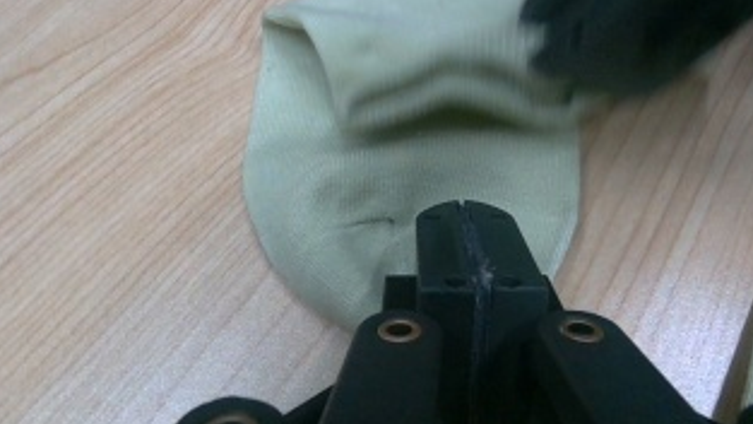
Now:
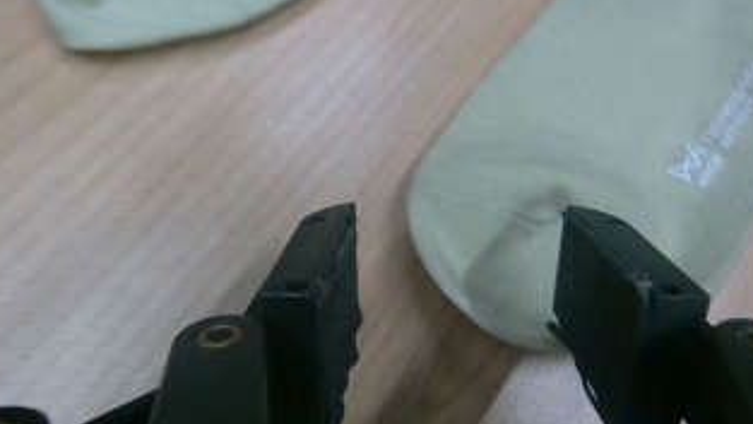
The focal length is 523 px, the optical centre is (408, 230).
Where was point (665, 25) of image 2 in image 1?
out of view
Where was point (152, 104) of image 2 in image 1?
hidden
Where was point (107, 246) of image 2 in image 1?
out of view
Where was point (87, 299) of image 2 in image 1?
out of view
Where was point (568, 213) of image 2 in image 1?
on the gripper
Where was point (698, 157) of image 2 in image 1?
out of view
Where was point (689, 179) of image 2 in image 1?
out of view
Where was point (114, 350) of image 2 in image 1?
out of view
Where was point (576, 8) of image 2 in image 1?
out of view
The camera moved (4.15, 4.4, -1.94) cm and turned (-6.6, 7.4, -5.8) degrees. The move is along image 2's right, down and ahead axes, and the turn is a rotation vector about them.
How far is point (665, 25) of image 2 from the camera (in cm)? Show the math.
Same point in image 1: out of view, so can't triangulate
Depth by eye ≈ 14.8 cm
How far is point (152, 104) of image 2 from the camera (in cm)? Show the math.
Same point in image 1: hidden, so can't triangulate
Depth by eye ≈ 12.5 cm
